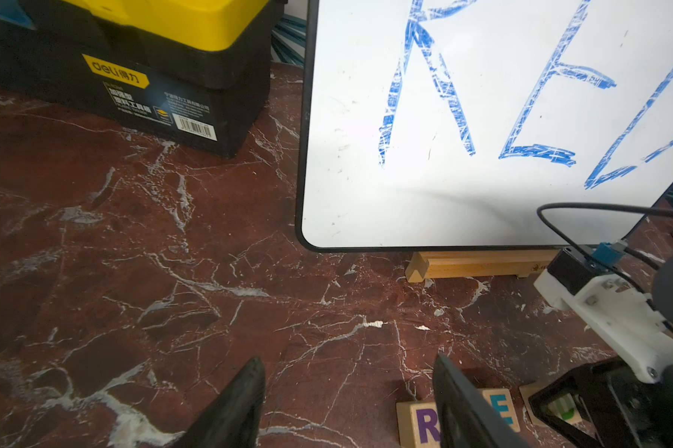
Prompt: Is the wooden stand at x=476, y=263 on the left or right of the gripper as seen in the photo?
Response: right

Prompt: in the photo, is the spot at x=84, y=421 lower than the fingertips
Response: yes

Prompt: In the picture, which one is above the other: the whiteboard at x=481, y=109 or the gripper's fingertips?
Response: the whiteboard at x=481, y=109

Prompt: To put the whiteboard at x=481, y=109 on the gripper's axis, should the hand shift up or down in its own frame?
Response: up

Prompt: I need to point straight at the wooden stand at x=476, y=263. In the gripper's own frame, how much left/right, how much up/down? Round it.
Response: right: 13 cm, down: 6 cm

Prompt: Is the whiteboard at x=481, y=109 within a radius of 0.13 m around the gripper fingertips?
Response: no

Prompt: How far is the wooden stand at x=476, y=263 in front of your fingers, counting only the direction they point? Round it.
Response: around 14 cm

